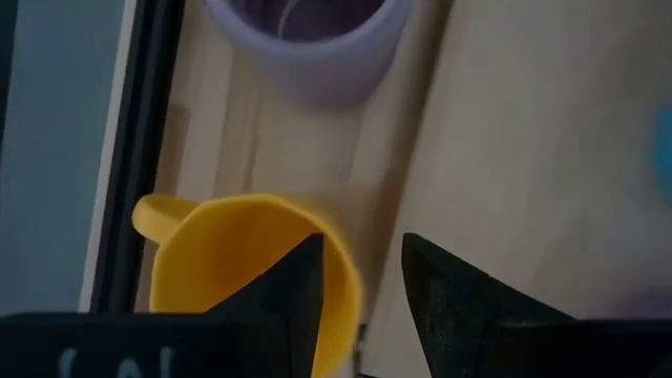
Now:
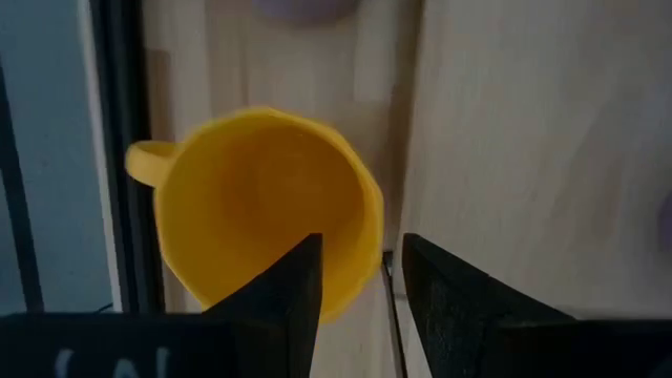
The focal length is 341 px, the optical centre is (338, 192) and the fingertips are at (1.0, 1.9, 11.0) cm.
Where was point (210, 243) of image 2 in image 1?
[197, 297]
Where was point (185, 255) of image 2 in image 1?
[172, 309]
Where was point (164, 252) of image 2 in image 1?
[152, 304]
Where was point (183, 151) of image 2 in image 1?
[189, 218]
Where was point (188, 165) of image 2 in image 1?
[189, 230]
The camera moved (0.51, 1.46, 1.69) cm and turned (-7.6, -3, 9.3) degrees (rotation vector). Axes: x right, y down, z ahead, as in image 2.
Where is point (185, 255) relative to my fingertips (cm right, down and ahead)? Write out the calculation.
In image 1: (172, 309)
Lens distortion: small
Corrected for the turn = (172, 309) rotated by (7.6, 3, -9.3) degrees = (216, 281)
Parallax in x = 216 − 185 = 31 px
Pixels from centre = 216 − 338 = -122 px
Depth = (focal length × move right − pixels from centre × move ahead) ÷ parallax = (341 × 0.51 − (-122) × 1.69) ÷ 31 = (173.91 − (-206.18)) ÷ 31 = 380.09 ÷ 31 = 12.3 cm
Right of the camera = (x − centre x) × depth ÷ focal length = (185 − 338) × 12.3 ÷ 341 = -5.5 cm
Down from the camera = (y − centre y) × depth ÷ focal length = (255 − 192) × 12.3 ÷ 341 = 2.3 cm
From the fingertips = (right, down, depth) − fingertips = (-5.5, 2.3, 12.3) − (1.0, 1.9, 11.0) = (-6.5, 0.4, 1.3) cm
Between the fingers? no
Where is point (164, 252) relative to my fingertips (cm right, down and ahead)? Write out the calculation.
In image 1: (152, 304)
Lens distortion: small
Corrected for the turn = (152, 304) rotated by (7.6, 3, -9.3) degrees = (197, 279)
Parallax in x = 197 − 164 = 33 px
Pixels from centre = 197 − 338 = -141 px
Depth = (focal length × move right − pixels from centre × move ahead) ÷ parallax = (341 × 0.51 − (-141) × 1.69) ÷ 33 = (173.91 − (-238.29)) ÷ 33 = 412.2 ÷ 33 = 12.5 cm
Right of the camera = (x − centre x) × depth ÷ focal length = (164 − 338) × 12.5 ÷ 341 = -6.4 cm
Down from the camera = (y − centre y) × depth ÷ focal length = (252 − 192) × 12.5 ÷ 341 = 2.2 cm
From the fingertips = (right, down, depth) − fingertips = (-6.4, 2.2, 12.5) − (1.0, 1.9, 11.0) = (-7.4, 0.3, 1.5) cm
Between the fingers? no
